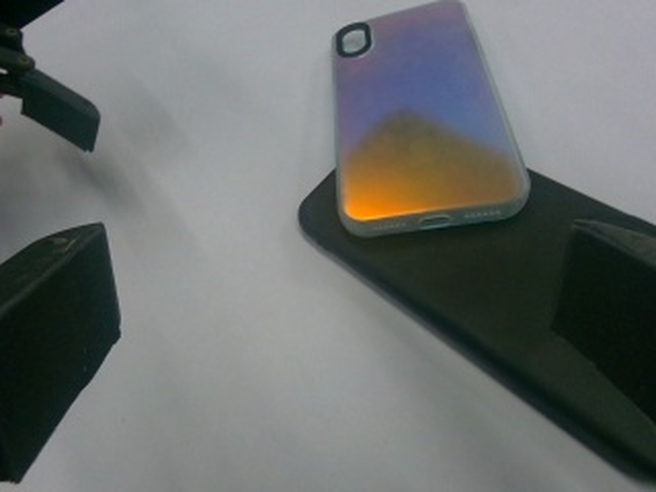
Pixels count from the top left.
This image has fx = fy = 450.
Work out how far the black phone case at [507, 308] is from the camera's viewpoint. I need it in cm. 16.0 centimeters
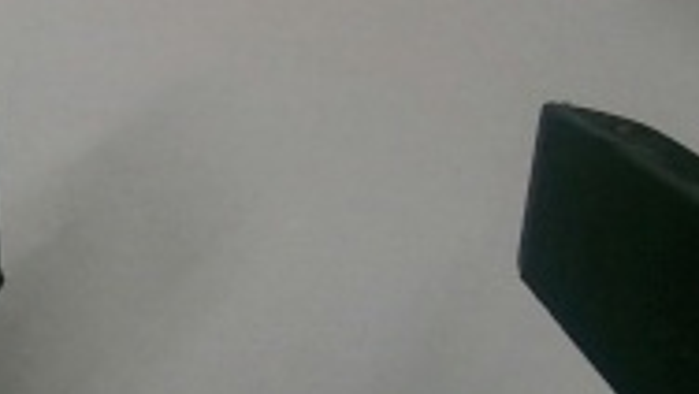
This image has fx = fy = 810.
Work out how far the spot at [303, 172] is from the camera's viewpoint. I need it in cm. 17.3 centimeters
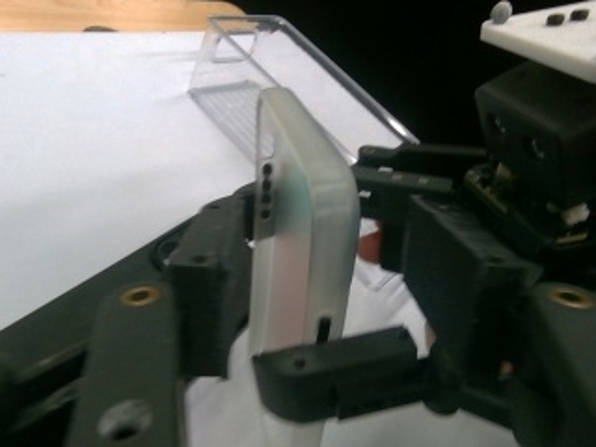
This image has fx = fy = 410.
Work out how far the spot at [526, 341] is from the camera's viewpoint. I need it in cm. 6.7 centimeters
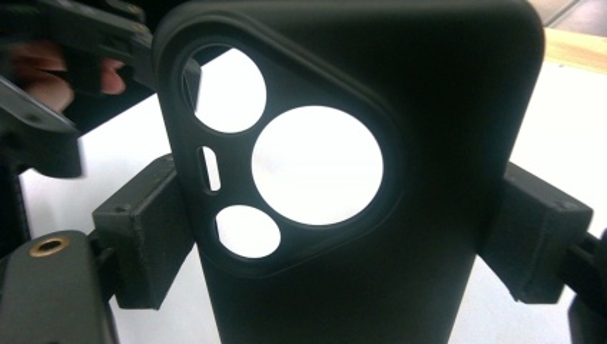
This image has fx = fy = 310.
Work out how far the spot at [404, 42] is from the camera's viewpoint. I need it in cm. 6.3 centimeters
